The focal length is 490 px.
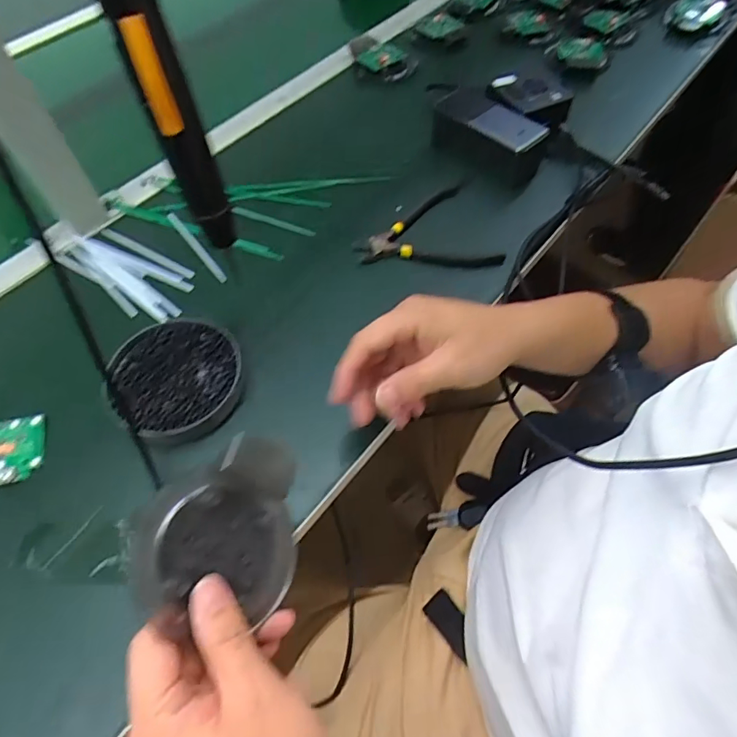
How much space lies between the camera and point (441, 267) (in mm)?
498

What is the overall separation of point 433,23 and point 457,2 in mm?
89

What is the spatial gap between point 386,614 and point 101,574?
292mm

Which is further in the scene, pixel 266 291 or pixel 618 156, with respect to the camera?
pixel 618 156

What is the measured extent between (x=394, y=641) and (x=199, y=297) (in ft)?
1.300

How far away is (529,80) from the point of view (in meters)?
0.584

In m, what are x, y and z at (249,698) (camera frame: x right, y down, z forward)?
(-0.052, 0.145, 0.215)

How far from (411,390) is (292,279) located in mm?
221

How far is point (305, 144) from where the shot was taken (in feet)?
2.223

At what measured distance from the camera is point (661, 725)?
0.218 m

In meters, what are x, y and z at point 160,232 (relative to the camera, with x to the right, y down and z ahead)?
(-0.230, -0.151, 0.541)

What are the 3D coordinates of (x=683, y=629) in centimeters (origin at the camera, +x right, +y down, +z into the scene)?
(14.4, 11.9, 22.4)

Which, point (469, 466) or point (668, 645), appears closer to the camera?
point (668, 645)

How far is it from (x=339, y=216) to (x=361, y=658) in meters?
0.457

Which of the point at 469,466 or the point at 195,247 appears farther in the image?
the point at 469,466

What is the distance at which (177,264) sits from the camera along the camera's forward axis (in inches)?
20.17

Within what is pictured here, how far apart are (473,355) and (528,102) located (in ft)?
1.277

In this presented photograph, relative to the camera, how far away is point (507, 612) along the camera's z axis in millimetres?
368

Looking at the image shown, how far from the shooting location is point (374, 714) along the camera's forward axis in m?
0.449

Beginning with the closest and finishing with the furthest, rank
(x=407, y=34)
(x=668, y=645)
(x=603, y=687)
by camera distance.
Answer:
(x=668, y=645) → (x=603, y=687) → (x=407, y=34)

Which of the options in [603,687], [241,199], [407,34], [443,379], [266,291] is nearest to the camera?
[603,687]

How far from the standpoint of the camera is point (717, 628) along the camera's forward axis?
8.19 inches

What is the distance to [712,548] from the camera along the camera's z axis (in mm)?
227
